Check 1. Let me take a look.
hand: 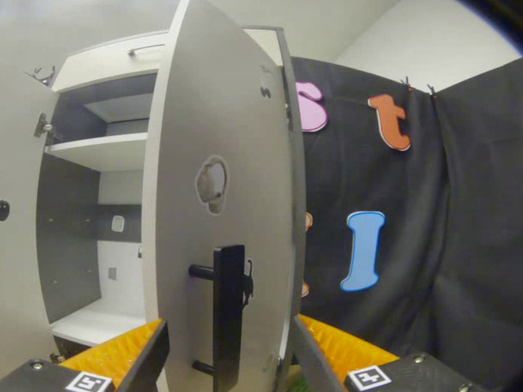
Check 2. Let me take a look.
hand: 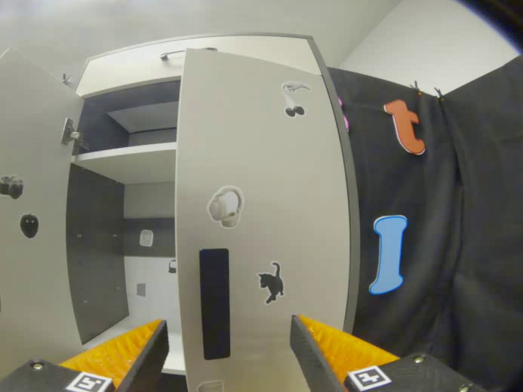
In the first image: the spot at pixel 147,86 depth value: 43.5 cm
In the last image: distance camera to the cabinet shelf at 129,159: 41.3 cm
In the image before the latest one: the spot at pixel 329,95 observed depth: 84.1 cm
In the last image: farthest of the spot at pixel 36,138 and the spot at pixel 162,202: the spot at pixel 162,202
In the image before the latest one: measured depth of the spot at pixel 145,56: 38.9 cm
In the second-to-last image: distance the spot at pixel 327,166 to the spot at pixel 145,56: 66.1 cm
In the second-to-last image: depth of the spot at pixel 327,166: 81.3 cm
